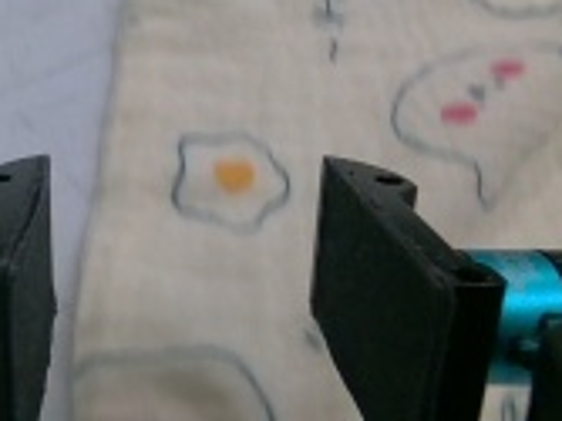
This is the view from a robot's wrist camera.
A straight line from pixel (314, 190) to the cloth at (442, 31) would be 8.1 cm long.
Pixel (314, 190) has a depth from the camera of 17.9 cm.
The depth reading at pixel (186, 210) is 16.5 cm.
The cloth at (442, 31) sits 23.1 cm from the camera.
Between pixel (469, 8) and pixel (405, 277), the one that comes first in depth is pixel (405, 277).
